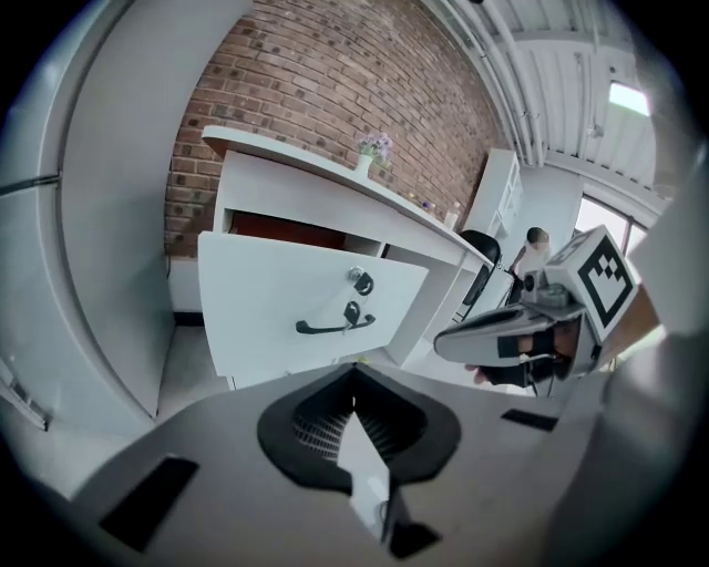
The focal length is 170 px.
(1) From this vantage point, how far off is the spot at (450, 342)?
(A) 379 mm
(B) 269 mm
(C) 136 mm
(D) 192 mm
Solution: (C) 136 mm
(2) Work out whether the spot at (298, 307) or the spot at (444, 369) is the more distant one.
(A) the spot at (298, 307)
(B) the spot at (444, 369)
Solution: (B) the spot at (444, 369)
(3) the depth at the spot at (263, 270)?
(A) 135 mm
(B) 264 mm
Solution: (A) 135 mm
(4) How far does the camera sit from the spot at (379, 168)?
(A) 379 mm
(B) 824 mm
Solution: (B) 824 mm
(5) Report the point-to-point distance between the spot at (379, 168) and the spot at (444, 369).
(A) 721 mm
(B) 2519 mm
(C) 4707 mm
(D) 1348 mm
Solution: (D) 1348 mm
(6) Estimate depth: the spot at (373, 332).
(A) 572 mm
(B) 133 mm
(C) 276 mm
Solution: (C) 276 mm
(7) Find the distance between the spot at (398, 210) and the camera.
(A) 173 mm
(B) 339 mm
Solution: (B) 339 mm
